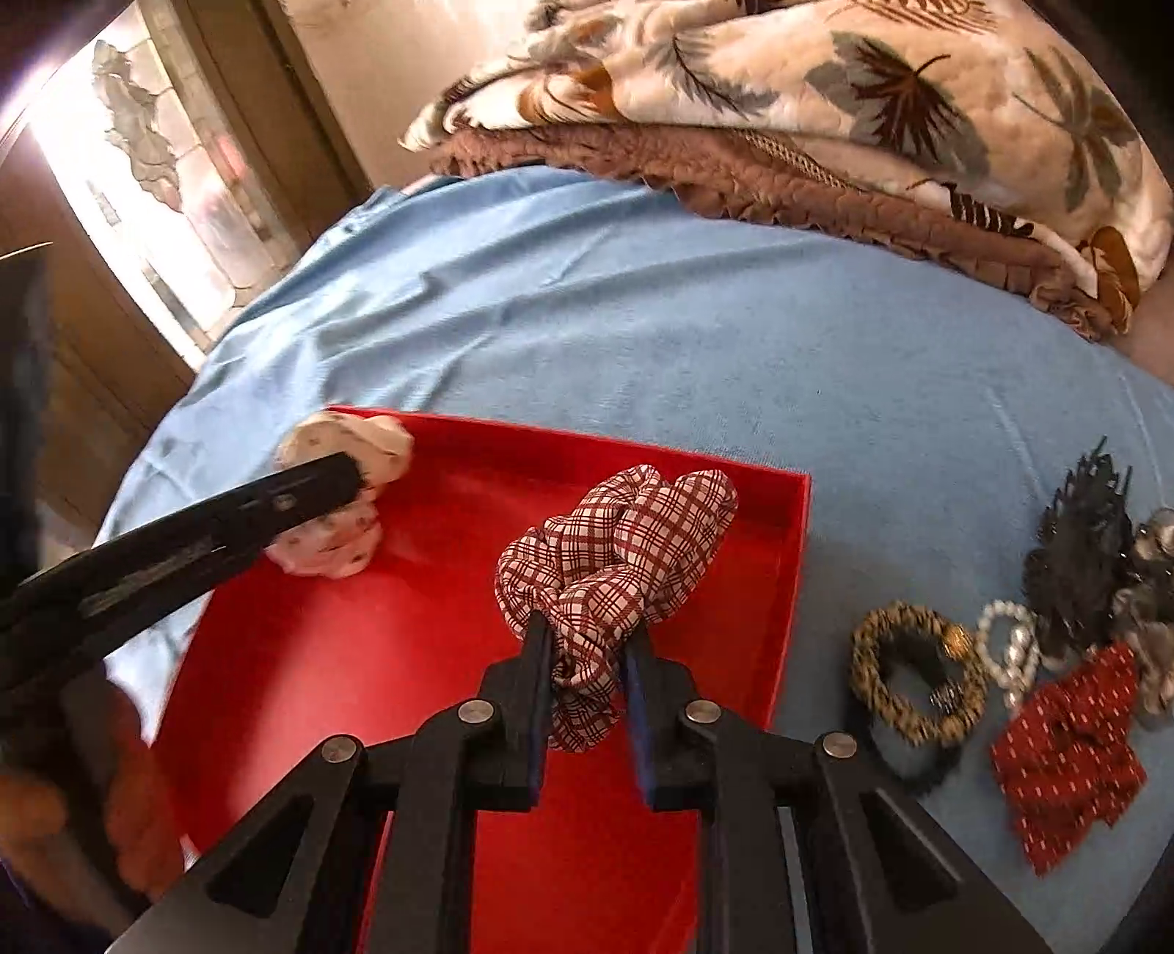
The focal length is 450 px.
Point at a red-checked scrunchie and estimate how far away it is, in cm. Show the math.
Position in the image: (629, 555)
Edges: (520, 539), (657, 621)
Apparent size = sqrt((657 - 520)**2 + (621 - 539)**2) = 160 px
Physical size ~ 4.6 cm
Distance = focal length * physical size / apparent size = 450 * 4.6 / 160 = 12.9 cm
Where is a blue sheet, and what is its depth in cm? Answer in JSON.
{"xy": [935, 405], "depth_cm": 17.6}
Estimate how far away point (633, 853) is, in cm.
11.1
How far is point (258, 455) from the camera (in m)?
0.269
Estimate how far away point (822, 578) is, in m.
0.151
